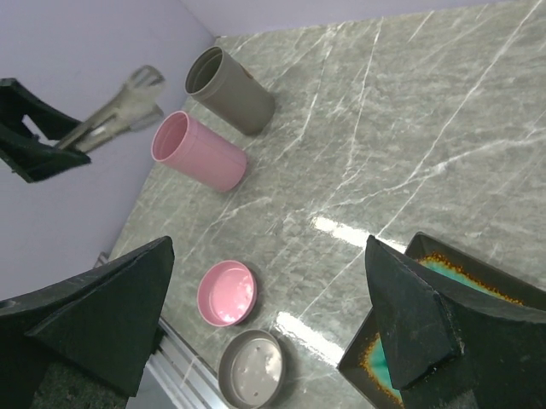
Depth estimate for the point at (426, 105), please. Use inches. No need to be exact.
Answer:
Around 20 inches.
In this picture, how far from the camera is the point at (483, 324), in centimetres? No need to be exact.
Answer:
About 6 centimetres.
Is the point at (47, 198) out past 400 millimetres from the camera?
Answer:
Yes
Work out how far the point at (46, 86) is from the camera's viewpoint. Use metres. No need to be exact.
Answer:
The depth is 0.75 metres.
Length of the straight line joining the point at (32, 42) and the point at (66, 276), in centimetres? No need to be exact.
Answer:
Somewhere around 57 centimetres.
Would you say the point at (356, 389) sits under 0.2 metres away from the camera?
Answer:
No
